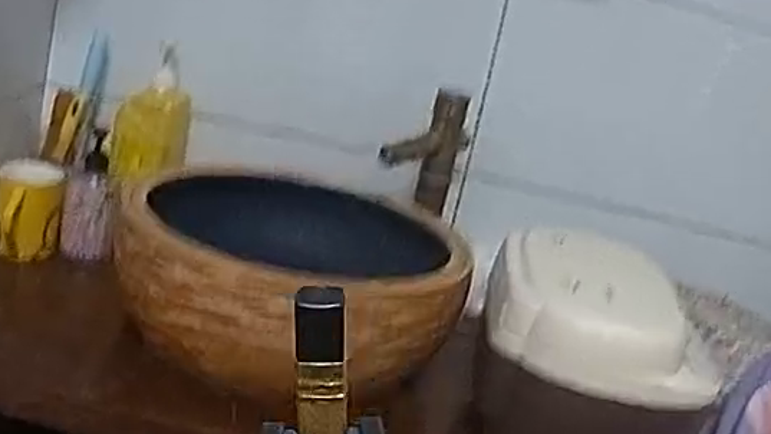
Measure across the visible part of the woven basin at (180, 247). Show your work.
Physical span ≈ 34.0 cm
Edge pixels: (114, 249), (445, 338)
Span in pixels = sqrt((445 - 114)^2 + (338 - 249)^2) = 343 px
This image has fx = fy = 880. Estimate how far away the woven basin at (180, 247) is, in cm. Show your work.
Depth = focal length * physical span / span in pixels = 880 * 34.0 / 343 = 87.2 cm
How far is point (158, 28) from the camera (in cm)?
115.1
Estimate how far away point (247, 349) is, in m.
0.81
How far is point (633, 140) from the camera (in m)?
1.16
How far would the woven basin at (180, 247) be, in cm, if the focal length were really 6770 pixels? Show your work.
Depth = focal length * physical span / span in pixels = 6770 * 34.0 / 343 = 671.1 cm
